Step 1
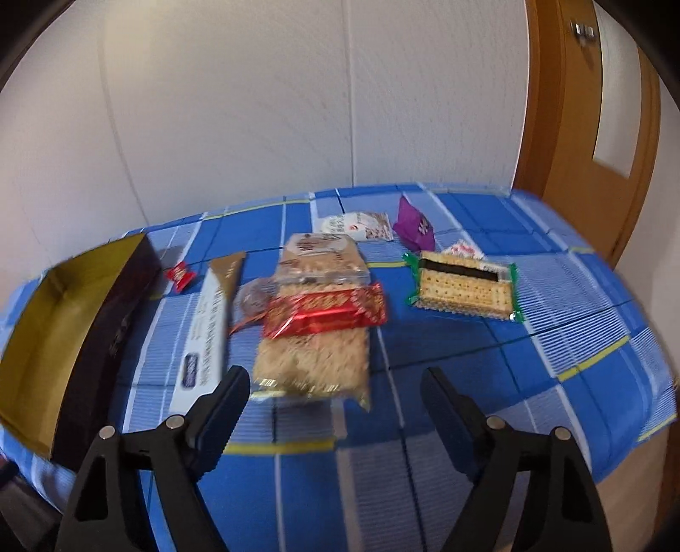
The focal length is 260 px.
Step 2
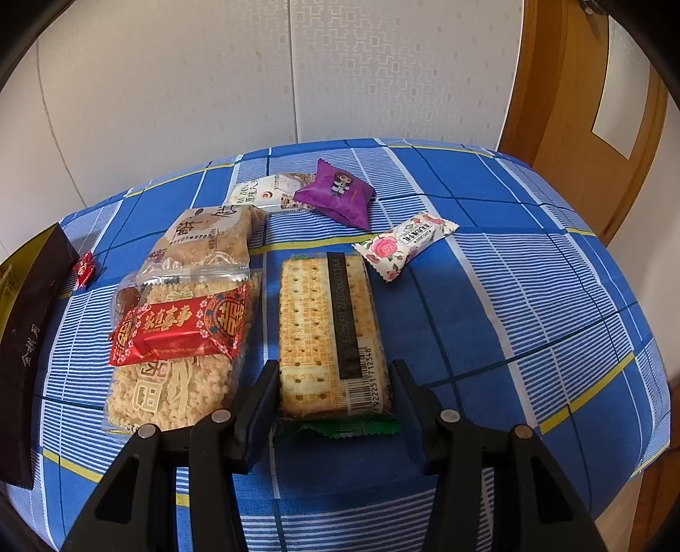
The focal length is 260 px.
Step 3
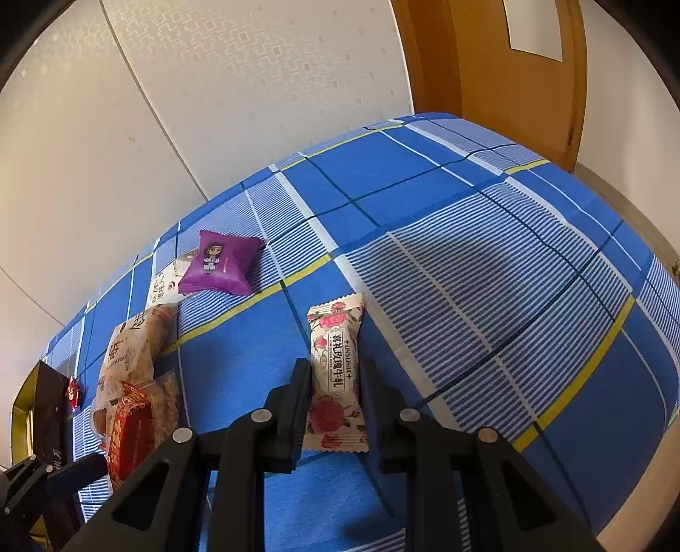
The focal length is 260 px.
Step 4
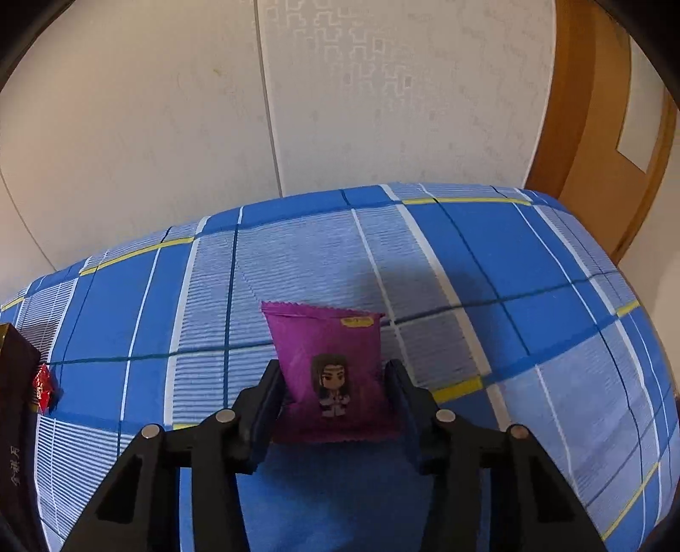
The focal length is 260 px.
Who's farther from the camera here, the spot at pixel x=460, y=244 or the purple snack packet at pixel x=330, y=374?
The spot at pixel x=460, y=244.
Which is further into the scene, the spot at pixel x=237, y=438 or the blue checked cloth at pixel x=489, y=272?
The blue checked cloth at pixel x=489, y=272.
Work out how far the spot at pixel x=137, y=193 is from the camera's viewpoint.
0.208 m.
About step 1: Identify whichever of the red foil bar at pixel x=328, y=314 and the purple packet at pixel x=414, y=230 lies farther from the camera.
The purple packet.
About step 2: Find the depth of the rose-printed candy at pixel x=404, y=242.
0.159 m.
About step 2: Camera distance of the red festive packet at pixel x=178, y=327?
0.096 m.
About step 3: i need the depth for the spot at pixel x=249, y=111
0.260 m.
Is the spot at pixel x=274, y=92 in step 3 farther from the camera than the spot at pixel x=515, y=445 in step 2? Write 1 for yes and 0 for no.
1
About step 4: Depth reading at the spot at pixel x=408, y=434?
0.074 m.
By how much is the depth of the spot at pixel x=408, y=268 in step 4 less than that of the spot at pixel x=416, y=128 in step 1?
0.191 m.
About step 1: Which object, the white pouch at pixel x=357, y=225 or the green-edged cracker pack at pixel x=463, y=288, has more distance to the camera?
The white pouch.
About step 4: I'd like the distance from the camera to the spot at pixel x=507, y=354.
0.123 m.
